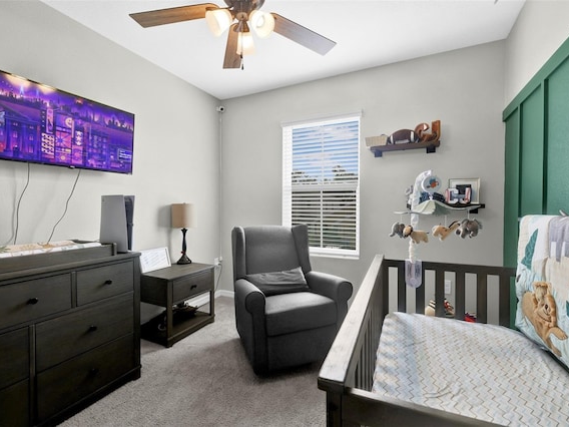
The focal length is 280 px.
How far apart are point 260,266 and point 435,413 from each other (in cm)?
197

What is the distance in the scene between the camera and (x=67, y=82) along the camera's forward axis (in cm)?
210

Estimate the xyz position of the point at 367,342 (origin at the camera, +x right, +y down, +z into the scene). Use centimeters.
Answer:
(33, 52, 112)

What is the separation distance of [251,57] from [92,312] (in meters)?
2.41

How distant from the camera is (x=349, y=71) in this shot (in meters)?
2.93

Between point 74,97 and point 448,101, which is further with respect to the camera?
point 448,101

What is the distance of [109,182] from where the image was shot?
239cm

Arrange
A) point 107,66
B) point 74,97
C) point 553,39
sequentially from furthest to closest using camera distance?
point 107,66 > point 74,97 > point 553,39

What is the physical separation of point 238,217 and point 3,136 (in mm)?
2270

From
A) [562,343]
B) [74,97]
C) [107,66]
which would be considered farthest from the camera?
[107,66]

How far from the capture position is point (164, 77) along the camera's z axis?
9.47 ft

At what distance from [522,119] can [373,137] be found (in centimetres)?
112

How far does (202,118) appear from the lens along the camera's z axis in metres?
3.40

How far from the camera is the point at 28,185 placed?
6.17ft

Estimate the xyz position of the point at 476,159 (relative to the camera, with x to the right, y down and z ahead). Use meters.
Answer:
(1.68, -0.47, 2.45)

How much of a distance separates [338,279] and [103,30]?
8.98 feet

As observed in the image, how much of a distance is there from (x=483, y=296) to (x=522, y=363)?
25.2 inches

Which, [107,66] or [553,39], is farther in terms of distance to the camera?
[107,66]

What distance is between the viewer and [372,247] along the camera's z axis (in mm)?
2873

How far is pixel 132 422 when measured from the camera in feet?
5.07

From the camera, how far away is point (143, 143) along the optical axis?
2681 mm

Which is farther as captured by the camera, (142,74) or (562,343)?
(142,74)

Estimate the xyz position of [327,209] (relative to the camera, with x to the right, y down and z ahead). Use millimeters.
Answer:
(483, -39, 3168)
